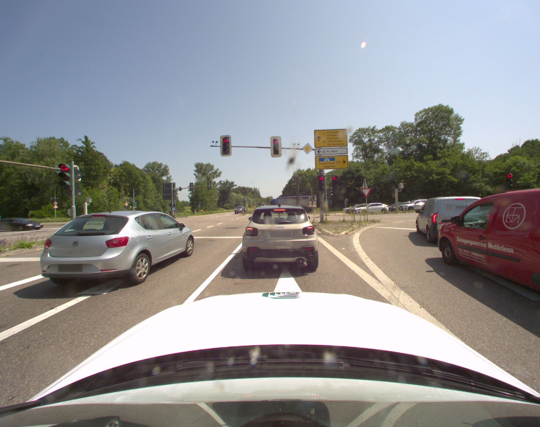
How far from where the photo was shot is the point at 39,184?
195ft

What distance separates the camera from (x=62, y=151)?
62879 millimetres

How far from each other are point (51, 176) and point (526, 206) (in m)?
83.7

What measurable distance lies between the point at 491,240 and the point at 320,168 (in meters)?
13.0

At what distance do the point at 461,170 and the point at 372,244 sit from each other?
5030 centimetres

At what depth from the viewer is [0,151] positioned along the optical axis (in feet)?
245

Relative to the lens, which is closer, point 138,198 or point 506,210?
point 506,210

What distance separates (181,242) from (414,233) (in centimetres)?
1105

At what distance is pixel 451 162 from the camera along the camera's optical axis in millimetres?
45146

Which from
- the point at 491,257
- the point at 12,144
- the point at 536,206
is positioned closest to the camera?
the point at 536,206

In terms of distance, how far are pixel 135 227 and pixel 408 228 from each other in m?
13.7

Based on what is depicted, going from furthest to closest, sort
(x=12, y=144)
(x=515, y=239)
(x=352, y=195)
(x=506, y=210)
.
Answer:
1. (x=12, y=144)
2. (x=352, y=195)
3. (x=506, y=210)
4. (x=515, y=239)

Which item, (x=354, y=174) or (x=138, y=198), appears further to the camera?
(x=138, y=198)

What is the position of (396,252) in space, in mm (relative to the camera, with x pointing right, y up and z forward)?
(3996, -1202, 7139)

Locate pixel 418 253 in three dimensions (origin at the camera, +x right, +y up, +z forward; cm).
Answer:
(456, -121, 693)

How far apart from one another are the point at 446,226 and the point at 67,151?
92459 millimetres

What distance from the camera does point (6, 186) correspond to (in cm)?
6168

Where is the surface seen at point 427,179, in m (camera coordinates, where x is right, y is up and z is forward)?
(31.27, 6.63, 44.28)

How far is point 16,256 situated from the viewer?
7739mm

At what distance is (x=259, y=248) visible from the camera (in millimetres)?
5032

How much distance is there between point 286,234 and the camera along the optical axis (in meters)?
5.16

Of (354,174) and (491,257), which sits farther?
(354,174)

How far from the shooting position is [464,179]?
4361 centimetres
